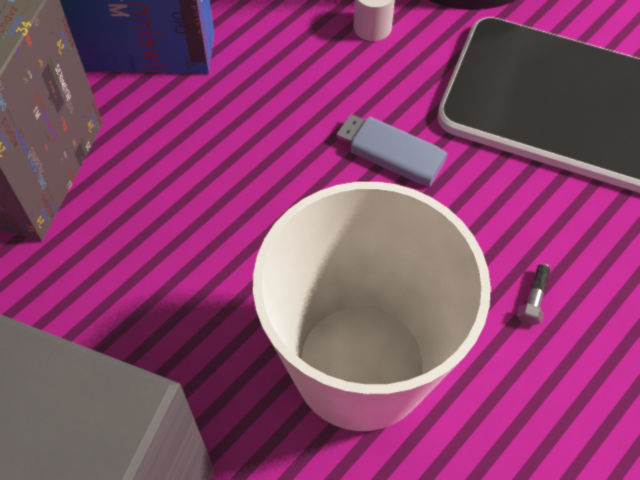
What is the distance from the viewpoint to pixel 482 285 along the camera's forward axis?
0.948ft

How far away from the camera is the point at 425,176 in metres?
0.39

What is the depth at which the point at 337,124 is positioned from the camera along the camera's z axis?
0.42 metres

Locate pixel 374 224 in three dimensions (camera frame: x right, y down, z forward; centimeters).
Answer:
(2.0, -0.6, 32.3)

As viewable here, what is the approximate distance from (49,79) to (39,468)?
180 mm

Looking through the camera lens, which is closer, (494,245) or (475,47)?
(494,245)

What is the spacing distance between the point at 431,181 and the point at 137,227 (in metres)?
0.14

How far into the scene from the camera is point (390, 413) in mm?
310

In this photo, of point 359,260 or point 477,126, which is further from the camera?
point 477,126

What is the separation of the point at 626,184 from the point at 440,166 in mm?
86

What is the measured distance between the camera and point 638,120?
0.41 m

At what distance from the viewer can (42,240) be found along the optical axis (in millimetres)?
385

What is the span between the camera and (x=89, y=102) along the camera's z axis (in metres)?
0.40

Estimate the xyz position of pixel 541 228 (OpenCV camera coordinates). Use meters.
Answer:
(0.100, -0.005, 0.390)

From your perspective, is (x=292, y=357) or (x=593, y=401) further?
(x=593, y=401)

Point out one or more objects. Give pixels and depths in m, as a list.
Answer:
- plug (393,149): 0.400 m
- cap (373,18): 0.431 m

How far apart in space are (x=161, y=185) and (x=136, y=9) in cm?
8.1

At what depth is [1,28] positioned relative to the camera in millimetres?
329
